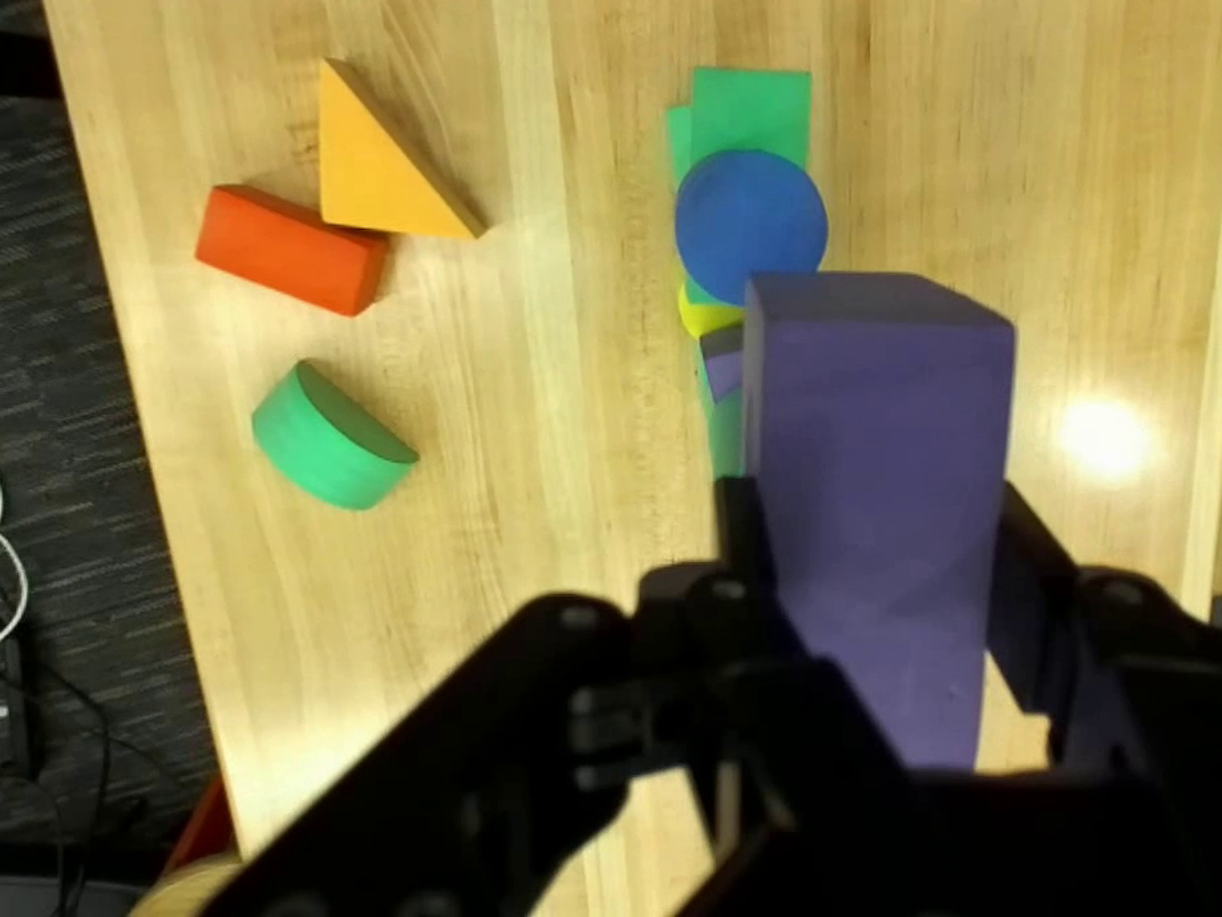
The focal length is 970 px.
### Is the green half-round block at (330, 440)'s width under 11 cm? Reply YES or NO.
YES.

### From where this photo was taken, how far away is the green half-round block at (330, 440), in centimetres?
Approximately 48.4 cm.

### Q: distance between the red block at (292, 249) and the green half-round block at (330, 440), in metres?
About 0.094 m, straight-line.

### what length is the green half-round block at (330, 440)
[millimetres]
Around 77 mm, longest side.

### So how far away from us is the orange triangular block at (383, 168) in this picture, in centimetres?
It's roughly 45.2 cm from the lens.

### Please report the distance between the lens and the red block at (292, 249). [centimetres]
Depth: 45.8 cm.

